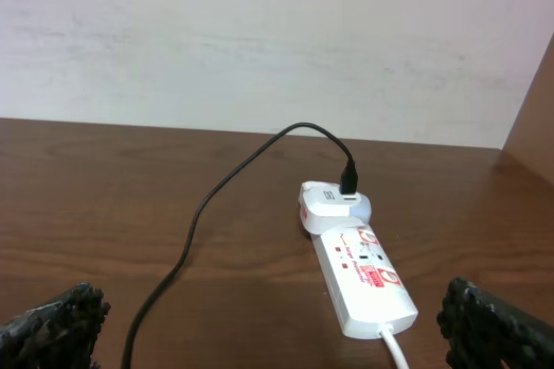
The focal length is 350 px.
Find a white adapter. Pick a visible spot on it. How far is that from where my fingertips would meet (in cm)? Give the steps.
Where the fingertips would meet: pixel (263, 315), depth ≈ 9.5 cm
White adapter: pixel (376, 309), depth ≈ 27.5 cm
Ahead = object depth - fingertip depth = 27.5 - 9.5 = 18.0 cm
Right of the fingertips ≈ 9.1 cm
Down from the fingertips ≈ 6.1 cm
Straight-line distance = sqrt(ahead^2 + right^2 + down^2) = sqrt(18.0^2 + 9.1^2 + 6.1^2) = 21.1 cm
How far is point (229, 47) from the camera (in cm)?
54.4
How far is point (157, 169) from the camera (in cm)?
47.8
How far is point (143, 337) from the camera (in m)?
0.26
